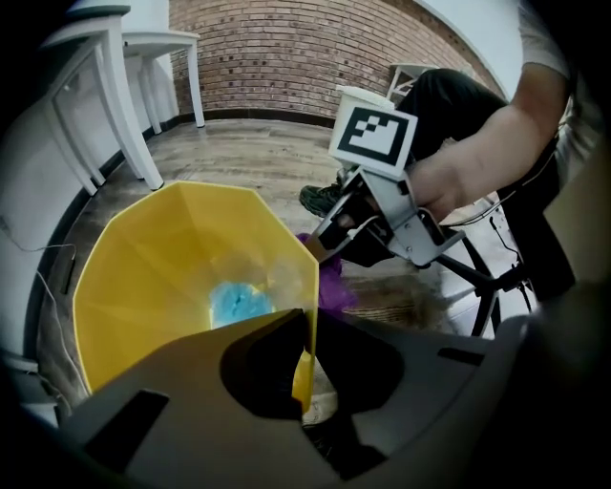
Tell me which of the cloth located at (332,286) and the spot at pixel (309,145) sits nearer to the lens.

cloth located at (332,286)

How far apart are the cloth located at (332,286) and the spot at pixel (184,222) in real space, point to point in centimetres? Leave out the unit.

18.3

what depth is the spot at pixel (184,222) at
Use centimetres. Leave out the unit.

13.2

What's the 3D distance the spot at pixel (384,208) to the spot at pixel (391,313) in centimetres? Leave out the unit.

41.7

